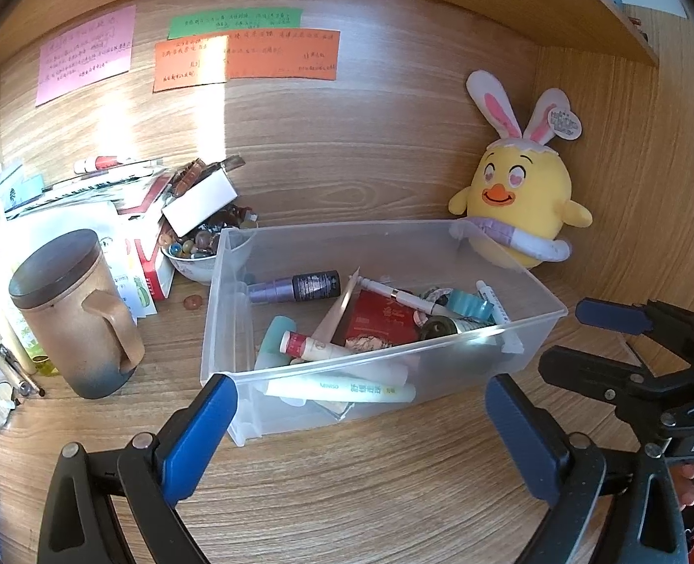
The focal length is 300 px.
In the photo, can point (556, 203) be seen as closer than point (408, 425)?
No

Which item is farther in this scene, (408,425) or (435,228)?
(435,228)

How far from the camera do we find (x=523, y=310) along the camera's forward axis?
0.240 metres

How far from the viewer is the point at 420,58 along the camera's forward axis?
0.298 m

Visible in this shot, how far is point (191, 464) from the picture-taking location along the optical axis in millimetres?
67

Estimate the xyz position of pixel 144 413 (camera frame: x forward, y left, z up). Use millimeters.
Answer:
(178, 158, -98)

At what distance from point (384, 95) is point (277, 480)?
40.1 cm

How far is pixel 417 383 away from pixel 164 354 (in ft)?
0.701

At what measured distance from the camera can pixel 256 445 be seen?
0.174 metres

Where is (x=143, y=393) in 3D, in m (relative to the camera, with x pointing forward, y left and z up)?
(0.191, 0.166, -0.088)

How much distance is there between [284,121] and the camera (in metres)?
0.309

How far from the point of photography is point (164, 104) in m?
0.247

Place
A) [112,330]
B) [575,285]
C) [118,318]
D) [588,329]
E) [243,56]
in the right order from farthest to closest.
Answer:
[575,285] > [588,329] > [243,56] > [112,330] > [118,318]

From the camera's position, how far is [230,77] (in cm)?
25.7

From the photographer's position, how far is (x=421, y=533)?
0.129 m

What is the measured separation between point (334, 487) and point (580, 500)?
6.09 inches

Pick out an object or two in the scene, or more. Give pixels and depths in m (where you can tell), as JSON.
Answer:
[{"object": "brown lidded mug", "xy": [74, 312]}, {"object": "long pale tube", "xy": [341, 391], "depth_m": 0.165}, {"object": "clear plastic bin", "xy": [533, 317]}, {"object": "red booklet", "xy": [387, 320], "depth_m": 0.254}, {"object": "wooden tabletop", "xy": [361, 489], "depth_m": 0.155}, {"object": "dark cap", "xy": [57, 268]}]

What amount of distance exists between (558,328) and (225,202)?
38.8 cm
